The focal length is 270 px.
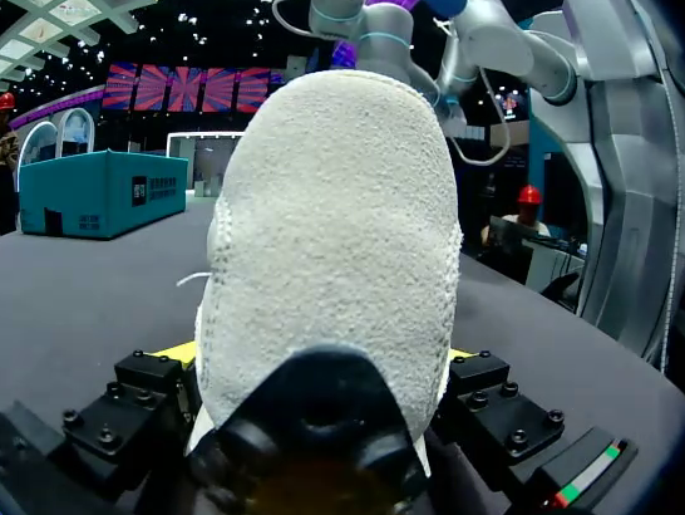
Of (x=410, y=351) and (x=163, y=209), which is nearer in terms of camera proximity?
(x=410, y=351)

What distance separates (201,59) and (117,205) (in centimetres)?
592.6

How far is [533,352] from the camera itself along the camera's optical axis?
0.525ft

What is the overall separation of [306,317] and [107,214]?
0.430 m

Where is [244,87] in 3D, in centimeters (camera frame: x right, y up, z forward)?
(-202.6, 358.1, 448.4)

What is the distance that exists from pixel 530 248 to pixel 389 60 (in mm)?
1157

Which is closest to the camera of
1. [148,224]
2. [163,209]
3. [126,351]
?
[126,351]

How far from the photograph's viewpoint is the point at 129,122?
141.15 inches

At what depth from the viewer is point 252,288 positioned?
51 mm

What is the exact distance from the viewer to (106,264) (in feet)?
0.718

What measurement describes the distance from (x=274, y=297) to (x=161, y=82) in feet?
20.580

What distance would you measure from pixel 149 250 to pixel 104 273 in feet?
0.315

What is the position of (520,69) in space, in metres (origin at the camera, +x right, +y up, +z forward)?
(0.346, 0.345, 0.321)

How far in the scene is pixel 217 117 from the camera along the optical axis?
4.462 meters

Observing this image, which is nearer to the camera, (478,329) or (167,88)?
(478,329)

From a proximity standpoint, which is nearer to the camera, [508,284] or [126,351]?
[126,351]

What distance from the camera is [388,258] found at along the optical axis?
54mm

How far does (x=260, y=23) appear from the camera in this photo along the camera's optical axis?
378.3cm

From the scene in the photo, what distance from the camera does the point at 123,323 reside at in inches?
5.39

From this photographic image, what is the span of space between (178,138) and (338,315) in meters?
5.843

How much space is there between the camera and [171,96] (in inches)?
151.79

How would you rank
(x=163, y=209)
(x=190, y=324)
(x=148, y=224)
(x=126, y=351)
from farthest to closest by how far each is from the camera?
(x=163, y=209)
(x=148, y=224)
(x=190, y=324)
(x=126, y=351)

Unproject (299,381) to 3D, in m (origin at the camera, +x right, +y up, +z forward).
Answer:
(-0.008, -0.024, 0.048)
